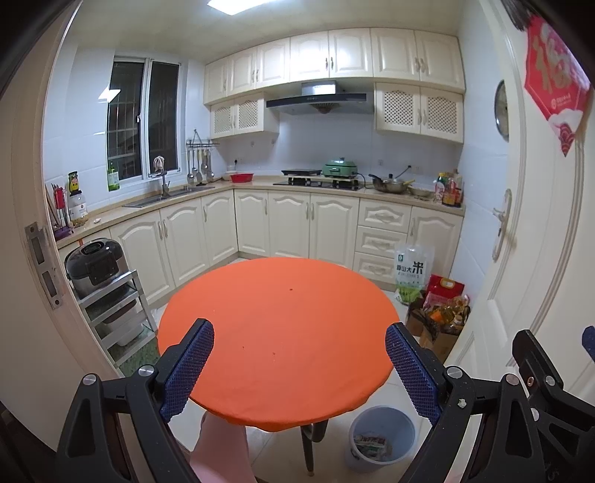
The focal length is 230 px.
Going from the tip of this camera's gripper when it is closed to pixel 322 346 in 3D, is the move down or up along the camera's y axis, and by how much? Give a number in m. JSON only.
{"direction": "down", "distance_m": 0.096}

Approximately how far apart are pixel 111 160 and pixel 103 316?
169.3 cm

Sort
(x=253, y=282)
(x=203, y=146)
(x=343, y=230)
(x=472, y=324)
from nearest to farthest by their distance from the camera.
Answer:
1. (x=253, y=282)
2. (x=472, y=324)
3. (x=343, y=230)
4. (x=203, y=146)

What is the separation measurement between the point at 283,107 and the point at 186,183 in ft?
4.37

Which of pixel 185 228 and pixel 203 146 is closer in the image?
pixel 185 228

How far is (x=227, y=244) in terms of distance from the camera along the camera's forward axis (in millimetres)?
2338

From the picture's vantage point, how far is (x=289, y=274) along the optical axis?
548 millimetres

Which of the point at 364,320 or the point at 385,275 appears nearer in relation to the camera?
the point at 364,320

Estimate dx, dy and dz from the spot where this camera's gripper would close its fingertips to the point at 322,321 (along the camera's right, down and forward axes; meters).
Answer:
(0.041, 0.072, 0.266)

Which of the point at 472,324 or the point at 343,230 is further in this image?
the point at 343,230

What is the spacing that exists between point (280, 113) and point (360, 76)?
111.9cm

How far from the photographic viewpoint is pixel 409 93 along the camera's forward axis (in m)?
1.41

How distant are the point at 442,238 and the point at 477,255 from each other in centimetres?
61.4

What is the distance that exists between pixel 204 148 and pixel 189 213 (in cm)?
116.9

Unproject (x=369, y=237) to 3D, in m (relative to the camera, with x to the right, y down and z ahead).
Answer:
(0.565, -0.181, 1.825)

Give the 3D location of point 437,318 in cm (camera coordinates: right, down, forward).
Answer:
(74.4, 31.5, 108.0)

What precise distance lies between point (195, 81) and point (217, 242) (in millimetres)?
2004

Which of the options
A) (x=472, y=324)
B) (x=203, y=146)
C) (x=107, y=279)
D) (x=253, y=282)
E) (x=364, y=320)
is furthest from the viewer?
(x=203, y=146)

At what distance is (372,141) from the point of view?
2000mm

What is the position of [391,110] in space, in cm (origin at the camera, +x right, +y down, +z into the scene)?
(76.1, -122.9, 154.8)

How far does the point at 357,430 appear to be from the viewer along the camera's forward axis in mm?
748

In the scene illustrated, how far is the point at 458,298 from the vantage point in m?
1.03

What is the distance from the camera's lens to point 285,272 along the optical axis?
0.56 metres

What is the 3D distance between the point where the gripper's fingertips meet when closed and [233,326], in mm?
281

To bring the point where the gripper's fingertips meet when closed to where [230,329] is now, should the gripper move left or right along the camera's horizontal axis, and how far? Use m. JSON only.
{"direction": "left", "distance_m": 0.113}

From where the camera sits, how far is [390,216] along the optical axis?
1691mm

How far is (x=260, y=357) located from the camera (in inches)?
12.49
